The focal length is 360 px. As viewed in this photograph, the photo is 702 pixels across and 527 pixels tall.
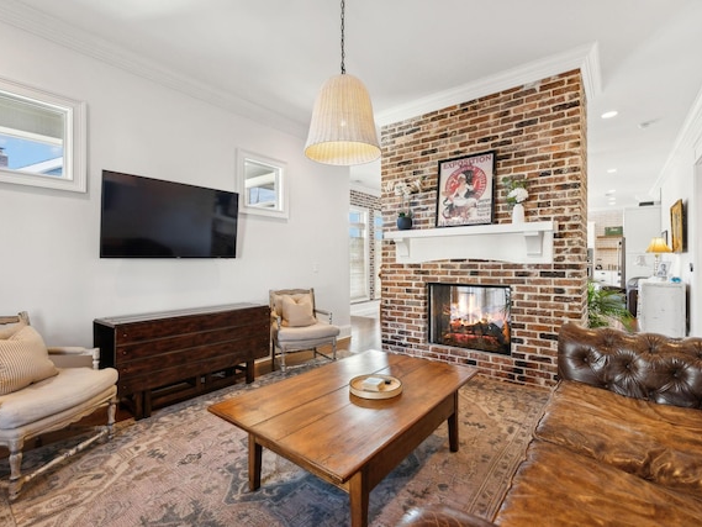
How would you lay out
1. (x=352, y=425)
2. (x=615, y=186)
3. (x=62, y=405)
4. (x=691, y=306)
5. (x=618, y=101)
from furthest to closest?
(x=615, y=186), (x=691, y=306), (x=618, y=101), (x=62, y=405), (x=352, y=425)

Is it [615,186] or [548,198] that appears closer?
[548,198]

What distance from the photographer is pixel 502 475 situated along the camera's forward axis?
1.98m

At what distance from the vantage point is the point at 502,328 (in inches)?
144

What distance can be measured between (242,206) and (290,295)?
45.0 inches

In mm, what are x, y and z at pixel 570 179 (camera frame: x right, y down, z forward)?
(1927, -736, 3182)

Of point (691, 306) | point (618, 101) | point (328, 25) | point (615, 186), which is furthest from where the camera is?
point (615, 186)

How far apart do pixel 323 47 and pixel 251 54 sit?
2.09 ft

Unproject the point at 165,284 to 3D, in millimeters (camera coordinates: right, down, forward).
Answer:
(-1703, 193, 3315)

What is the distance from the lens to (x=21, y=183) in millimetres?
2511

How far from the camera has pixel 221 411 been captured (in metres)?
1.74

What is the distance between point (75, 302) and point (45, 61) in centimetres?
179

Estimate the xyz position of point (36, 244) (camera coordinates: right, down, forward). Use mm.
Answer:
(-2268, -133, 2594)

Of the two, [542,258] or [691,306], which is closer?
[542,258]

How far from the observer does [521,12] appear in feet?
8.40

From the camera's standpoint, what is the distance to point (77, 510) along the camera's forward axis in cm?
171

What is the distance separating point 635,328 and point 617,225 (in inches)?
250

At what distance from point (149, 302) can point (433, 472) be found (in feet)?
8.77

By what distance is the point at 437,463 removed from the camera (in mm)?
2090

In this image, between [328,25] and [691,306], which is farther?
[691,306]

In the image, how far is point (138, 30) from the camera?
108 inches

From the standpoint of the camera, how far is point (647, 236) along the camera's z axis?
7.82 meters

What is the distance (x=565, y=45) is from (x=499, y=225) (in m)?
1.53
